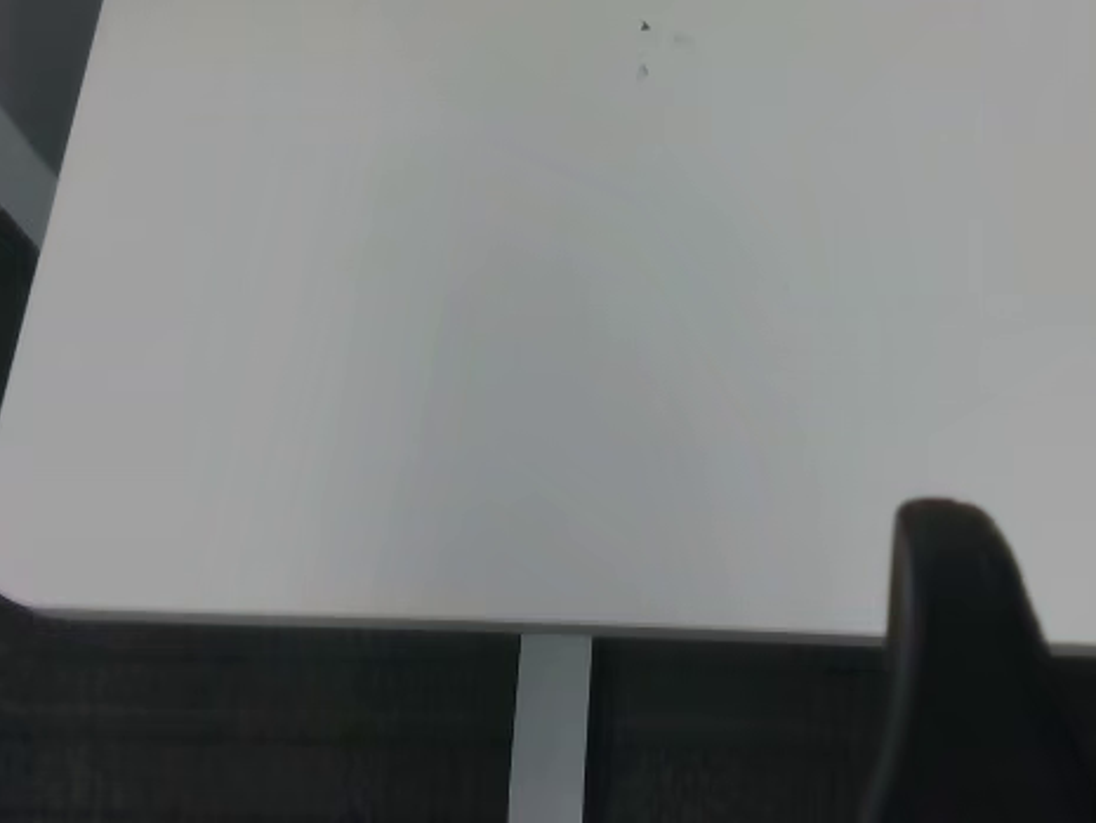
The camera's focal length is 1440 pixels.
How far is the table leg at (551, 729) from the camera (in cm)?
129.6
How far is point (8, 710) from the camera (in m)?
1.327
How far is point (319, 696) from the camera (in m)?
1.323
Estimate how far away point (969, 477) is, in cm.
48.8
